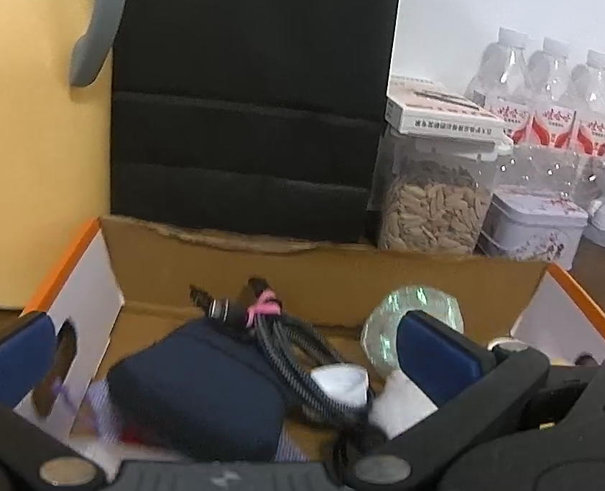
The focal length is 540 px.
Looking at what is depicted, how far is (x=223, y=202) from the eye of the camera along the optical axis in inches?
18.77

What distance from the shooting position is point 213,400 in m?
0.199

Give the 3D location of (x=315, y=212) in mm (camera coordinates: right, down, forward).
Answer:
(12, -29, 486)

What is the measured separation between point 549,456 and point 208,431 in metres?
0.145

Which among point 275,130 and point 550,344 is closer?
point 550,344

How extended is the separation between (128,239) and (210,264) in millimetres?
57

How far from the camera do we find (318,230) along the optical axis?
494 mm

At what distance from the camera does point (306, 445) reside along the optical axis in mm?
280

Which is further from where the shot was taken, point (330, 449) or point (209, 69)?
point (209, 69)

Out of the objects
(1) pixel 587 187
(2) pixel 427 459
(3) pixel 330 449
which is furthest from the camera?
(1) pixel 587 187

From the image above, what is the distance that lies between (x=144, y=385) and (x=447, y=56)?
0.498 m

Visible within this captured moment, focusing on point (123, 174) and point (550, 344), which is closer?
point (550, 344)

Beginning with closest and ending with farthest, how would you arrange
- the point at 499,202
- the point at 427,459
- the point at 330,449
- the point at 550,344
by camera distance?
1. the point at 427,459
2. the point at 330,449
3. the point at 550,344
4. the point at 499,202

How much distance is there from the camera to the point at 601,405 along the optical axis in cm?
7.6

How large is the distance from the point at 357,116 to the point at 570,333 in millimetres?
251

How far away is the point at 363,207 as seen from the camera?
48.7cm

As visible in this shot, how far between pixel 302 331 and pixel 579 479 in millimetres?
285

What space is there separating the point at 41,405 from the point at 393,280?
0.777ft

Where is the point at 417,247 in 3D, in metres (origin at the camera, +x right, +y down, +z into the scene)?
(0.110, 0.003, 0.504)

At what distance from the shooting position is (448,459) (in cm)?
6.8

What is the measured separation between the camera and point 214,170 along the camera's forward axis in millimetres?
466

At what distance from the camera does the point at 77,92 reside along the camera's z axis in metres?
0.301

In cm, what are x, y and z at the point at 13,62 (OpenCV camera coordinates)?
(-16.9, -10.6, 26.9)
